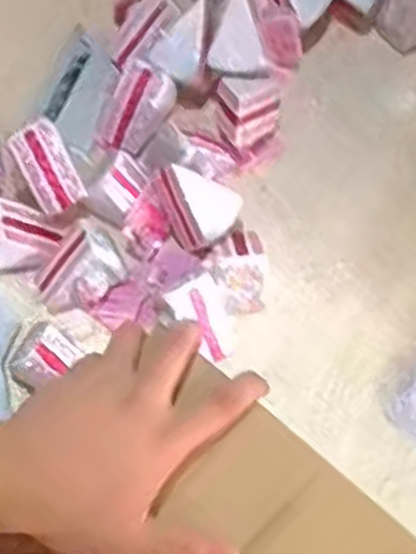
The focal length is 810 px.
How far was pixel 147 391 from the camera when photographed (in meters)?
0.456

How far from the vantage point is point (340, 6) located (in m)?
0.999

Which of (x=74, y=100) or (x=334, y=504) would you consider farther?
(x=74, y=100)

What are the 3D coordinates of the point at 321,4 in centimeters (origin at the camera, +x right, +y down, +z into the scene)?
(12.6, -30.5, 99.4)

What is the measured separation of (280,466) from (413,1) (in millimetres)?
701

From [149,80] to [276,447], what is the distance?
1.732 feet

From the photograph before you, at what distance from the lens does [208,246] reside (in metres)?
0.854

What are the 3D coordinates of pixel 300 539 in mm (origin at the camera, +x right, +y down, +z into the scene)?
(53, 149, 450)

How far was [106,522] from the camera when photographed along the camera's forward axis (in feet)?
1.338

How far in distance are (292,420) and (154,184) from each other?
282mm

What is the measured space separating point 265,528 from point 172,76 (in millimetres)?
573

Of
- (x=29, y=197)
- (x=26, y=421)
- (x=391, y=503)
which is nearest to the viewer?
(x=26, y=421)

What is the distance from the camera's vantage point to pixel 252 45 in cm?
91.4

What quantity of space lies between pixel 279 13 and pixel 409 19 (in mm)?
170

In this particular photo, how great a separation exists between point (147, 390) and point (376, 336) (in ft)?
1.466

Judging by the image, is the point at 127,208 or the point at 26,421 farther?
the point at 127,208

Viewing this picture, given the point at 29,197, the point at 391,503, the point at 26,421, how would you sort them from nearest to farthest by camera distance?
the point at 26,421 → the point at 391,503 → the point at 29,197

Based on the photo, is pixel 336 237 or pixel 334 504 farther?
pixel 336 237

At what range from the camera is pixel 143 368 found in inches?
18.38

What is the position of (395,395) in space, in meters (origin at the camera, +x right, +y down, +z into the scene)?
(0.189, 0.122, 0.829)

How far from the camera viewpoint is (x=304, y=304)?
0.862 metres

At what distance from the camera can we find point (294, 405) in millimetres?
813

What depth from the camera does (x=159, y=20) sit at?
36.91 inches
